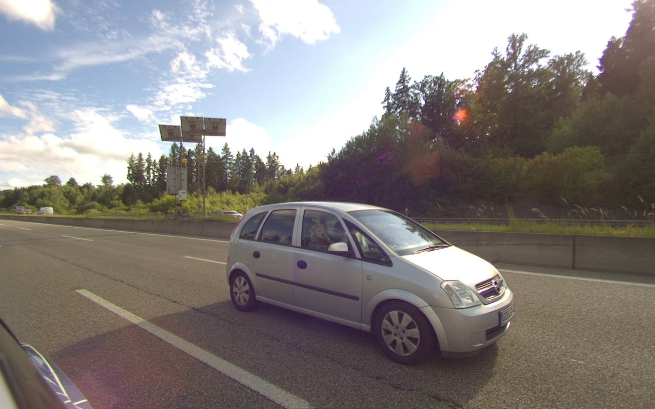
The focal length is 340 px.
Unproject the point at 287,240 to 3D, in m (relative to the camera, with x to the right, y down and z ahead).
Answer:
(-0.56, 0.58, 5.43)

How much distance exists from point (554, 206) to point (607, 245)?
2434 cm

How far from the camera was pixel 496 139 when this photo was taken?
6121 cm

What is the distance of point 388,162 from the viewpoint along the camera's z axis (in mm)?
34778

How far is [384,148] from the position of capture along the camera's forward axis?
3595 centimetres

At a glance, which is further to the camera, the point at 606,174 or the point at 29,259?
the point at 606,174

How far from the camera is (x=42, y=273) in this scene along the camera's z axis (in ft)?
27.1

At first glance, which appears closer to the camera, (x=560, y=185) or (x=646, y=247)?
(x=646, y=247)

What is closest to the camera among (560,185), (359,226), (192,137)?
(359,226)

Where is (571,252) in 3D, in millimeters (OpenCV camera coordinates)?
(6071, 1155, 8281)

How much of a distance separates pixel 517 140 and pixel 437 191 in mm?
28820

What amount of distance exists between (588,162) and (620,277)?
88.5 ft

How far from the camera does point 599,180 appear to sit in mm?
28547

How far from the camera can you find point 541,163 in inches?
1204

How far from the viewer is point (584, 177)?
27.6m

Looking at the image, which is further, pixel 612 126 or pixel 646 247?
pixel 612 126

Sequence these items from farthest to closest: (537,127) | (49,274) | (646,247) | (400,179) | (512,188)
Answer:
(537,127), (400,179), (512,188), (49,274), (646,247)

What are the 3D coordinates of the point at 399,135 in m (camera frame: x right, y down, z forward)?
(8.30, -7.11, 36.68)

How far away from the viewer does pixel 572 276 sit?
721 centimetres

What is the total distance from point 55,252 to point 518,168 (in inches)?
1357

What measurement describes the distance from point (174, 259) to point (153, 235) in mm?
12726

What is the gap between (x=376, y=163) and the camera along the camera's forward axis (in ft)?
120

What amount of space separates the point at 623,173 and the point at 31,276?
35057mm
